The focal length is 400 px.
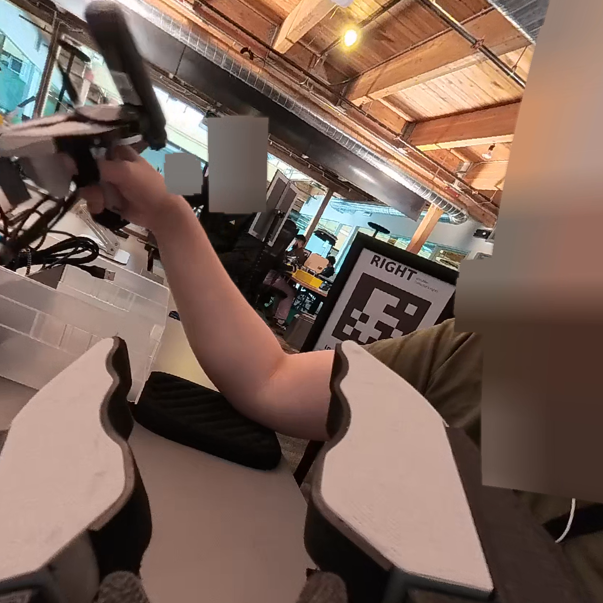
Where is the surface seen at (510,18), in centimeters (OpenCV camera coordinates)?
(111.2, -153.6, 280.9)

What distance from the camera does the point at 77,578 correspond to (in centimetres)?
5.2

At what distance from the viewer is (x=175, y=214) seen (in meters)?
0.431

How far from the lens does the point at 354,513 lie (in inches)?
2.65

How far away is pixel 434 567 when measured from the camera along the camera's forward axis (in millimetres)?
61

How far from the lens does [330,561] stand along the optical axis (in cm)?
6.7

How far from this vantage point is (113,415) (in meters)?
0.085

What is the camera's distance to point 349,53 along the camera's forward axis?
225.93 inches

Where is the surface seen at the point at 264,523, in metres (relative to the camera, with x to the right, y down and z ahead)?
(-0.034, 0.197, 0.322)

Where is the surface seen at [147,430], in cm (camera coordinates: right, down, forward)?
(-15.5, 13.0, 36.0)

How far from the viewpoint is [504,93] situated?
5.249m

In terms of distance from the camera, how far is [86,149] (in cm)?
37.2

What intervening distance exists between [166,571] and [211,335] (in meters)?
0.255
